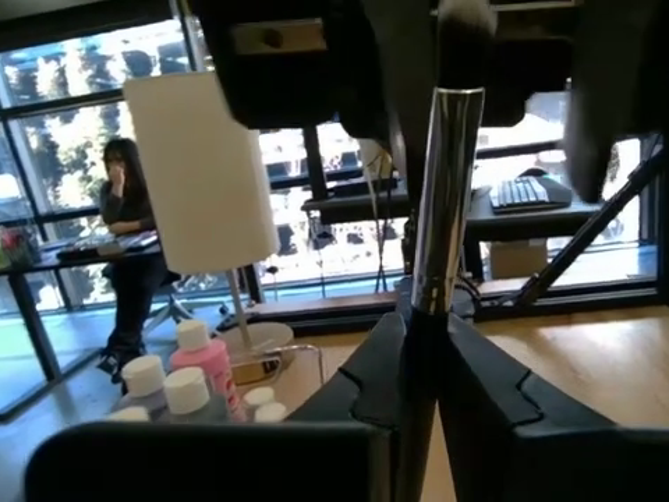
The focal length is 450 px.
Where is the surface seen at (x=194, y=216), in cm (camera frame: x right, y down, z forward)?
(-17.8, -4.4, 59.6)

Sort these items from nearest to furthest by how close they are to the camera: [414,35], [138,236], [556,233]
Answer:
[414,35] → [556,233] → [138,236]

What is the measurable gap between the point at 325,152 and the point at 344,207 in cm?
18.7

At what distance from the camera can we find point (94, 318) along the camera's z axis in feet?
12.017

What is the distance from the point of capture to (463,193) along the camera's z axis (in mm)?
81

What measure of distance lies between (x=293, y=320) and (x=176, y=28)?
3.098 m

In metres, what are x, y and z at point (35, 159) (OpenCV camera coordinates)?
(-2.280, -0.698, 3.654)

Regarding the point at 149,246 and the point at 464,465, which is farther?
the point at 149,246

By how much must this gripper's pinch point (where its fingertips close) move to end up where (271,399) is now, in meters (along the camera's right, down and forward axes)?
(-0.075, 0.109, 0.290)

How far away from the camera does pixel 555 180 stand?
1302mm

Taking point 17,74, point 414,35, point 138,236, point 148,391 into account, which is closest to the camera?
point 414,35

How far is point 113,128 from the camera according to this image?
350.5cm

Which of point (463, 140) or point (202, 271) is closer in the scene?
point (463, 140)

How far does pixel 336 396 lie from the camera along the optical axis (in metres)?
0.066

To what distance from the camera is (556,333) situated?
614mm

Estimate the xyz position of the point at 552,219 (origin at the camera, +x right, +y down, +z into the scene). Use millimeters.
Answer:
(496, -71, 985)

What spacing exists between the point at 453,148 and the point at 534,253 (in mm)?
2031

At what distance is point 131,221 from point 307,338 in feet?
6.493

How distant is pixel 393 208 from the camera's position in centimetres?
112.7

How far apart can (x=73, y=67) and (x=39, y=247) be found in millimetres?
1766

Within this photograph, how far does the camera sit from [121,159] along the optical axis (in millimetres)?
2471

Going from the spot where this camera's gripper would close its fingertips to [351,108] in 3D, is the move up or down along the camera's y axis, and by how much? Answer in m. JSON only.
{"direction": "up", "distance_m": 0.065}

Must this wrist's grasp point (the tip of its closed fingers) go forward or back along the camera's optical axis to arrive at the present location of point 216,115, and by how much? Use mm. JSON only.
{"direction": "forward", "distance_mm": 457}

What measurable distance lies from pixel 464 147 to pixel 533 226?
1.031 meters

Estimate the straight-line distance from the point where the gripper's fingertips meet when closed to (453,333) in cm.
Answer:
1.9

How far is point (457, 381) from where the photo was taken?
7.6cm
